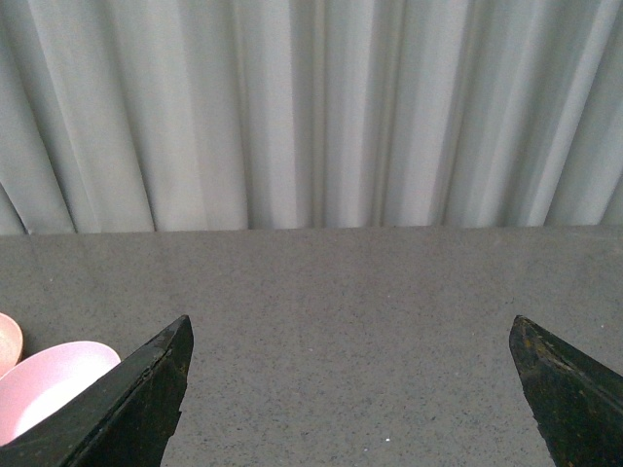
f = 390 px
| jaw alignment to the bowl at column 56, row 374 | Left: 282 millimeters and down: 262 millimeters |
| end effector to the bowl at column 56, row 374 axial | 206 millimeters |
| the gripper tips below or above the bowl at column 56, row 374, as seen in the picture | Above |
